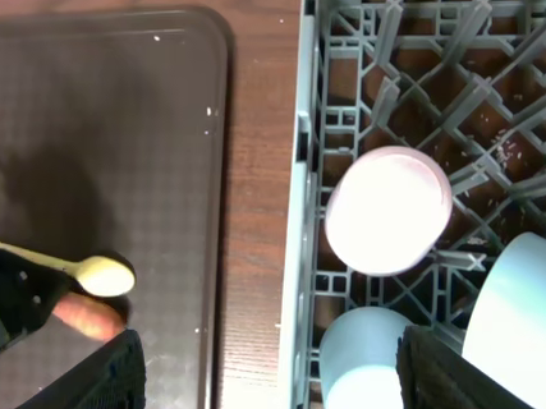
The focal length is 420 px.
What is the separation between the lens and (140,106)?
379 millimetres

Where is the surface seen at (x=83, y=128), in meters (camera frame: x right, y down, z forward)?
(-0.177, -0.071, 0.385)

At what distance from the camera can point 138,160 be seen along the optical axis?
374 millimetres

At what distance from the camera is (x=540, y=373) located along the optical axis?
0.205m

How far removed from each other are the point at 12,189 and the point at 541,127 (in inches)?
18.17

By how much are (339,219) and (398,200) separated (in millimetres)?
32

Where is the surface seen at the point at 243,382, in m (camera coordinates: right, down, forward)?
(-0.025, 0.149, 0.343)

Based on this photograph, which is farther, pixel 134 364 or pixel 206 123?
pixel 206 123

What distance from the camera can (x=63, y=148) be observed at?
1.266ft

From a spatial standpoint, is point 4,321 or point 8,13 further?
point 8,13

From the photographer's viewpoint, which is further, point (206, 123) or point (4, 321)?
point (206, 123)

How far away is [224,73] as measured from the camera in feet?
1.202

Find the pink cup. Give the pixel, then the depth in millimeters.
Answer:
(388, 212), 212 millimeters

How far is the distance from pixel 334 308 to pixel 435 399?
0.266m

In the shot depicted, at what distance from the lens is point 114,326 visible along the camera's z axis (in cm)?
35.1

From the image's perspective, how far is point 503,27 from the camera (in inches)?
13.05

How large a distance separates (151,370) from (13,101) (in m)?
0.289

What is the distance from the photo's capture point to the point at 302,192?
252mm
